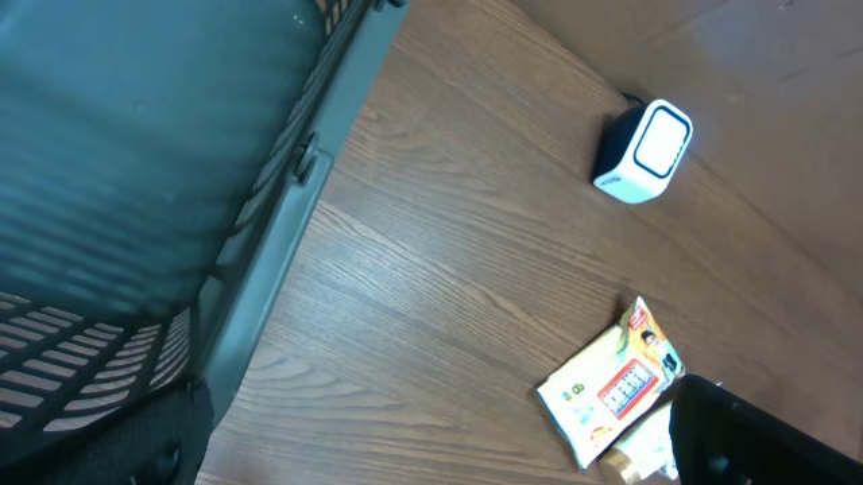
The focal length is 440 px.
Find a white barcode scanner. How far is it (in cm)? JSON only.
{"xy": [649, 135], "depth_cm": 57.5}
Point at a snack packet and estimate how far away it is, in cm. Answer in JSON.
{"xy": [600, 391], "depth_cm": 56.5}
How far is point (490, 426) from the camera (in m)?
0.532
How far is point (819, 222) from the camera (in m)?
0.765
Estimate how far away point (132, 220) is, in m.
0.372
